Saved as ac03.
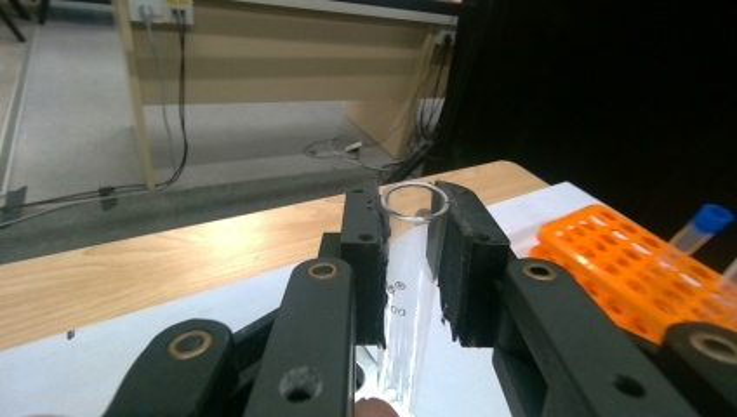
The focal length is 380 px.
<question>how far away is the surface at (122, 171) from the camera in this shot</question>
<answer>1.49 metres</answer>
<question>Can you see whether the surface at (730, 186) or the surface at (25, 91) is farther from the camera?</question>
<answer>The surface at (25, 91)</answer>
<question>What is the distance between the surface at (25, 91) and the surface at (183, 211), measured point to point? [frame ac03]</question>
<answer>1.31 metres</answer>
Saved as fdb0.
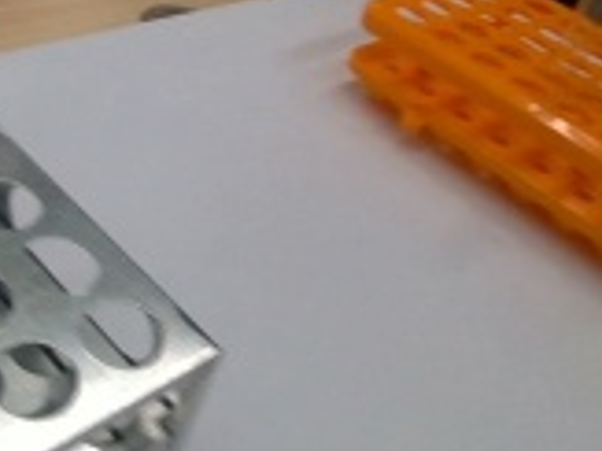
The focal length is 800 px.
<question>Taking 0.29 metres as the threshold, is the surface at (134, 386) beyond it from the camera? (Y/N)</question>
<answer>N</answer>
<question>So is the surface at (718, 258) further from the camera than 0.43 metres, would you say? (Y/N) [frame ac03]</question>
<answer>Y</answer>
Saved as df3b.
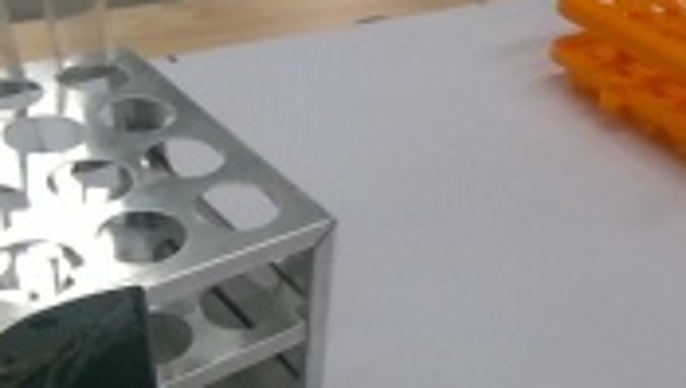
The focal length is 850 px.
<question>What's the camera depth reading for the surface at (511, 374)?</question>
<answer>0.27 metres</answer>
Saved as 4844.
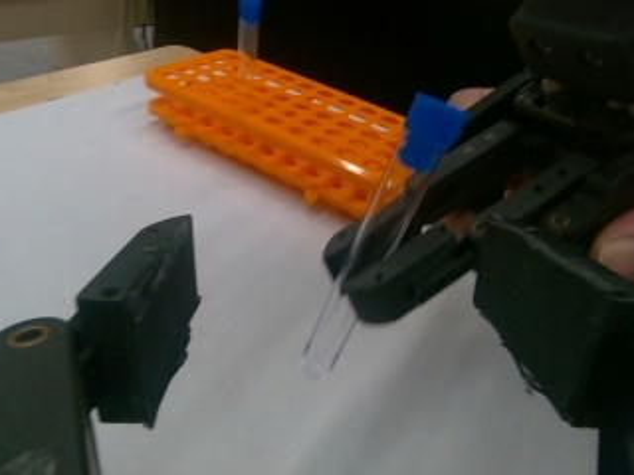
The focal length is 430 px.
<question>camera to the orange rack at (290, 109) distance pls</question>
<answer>0.36 metres</answer>
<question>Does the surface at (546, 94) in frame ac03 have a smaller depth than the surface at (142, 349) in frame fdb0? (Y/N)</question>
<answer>N</answer>
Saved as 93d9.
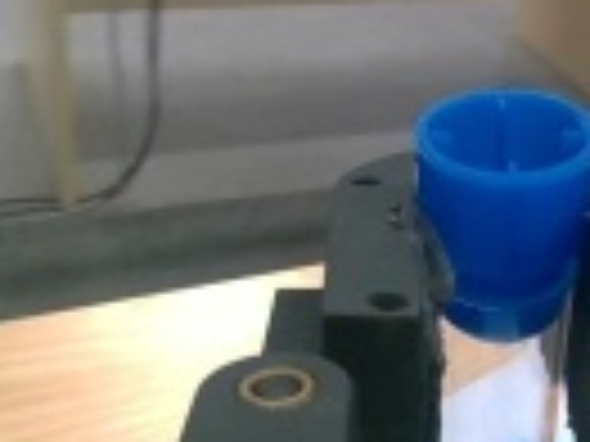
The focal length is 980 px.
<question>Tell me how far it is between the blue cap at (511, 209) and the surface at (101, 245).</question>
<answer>1.50 metres</answer>
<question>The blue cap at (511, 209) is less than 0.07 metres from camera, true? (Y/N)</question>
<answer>N</answer>
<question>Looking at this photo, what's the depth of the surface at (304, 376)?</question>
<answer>0.08 metres</answer>
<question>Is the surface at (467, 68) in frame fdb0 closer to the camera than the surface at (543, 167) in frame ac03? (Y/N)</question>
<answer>Y</answer>
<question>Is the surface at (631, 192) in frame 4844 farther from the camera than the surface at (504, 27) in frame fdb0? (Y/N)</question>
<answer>N</answer>
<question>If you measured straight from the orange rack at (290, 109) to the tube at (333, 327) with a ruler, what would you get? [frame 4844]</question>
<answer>0.25 metres</answer>
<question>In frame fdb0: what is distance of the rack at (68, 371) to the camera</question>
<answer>0.16 metres</answer>
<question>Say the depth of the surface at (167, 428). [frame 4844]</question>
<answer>0.19 metres</answer>
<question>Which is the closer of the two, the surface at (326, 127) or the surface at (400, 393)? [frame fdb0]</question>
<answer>The surface at (400, 393)</answer>
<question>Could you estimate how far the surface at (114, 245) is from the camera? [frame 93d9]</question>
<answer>1.56 metres</answer>
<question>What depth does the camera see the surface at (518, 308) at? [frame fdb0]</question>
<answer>0.34 metres</answer>
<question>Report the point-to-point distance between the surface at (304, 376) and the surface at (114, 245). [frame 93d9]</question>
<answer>1.51 metres</answer>
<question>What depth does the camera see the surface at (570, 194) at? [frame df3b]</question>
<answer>0.36 metres</answer>
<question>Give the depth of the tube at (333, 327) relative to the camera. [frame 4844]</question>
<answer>0.16 metres</answer>
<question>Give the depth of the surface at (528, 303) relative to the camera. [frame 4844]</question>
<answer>0.09 metres</answer>
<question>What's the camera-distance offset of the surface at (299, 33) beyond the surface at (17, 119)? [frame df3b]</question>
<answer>0.28 metres</answer>
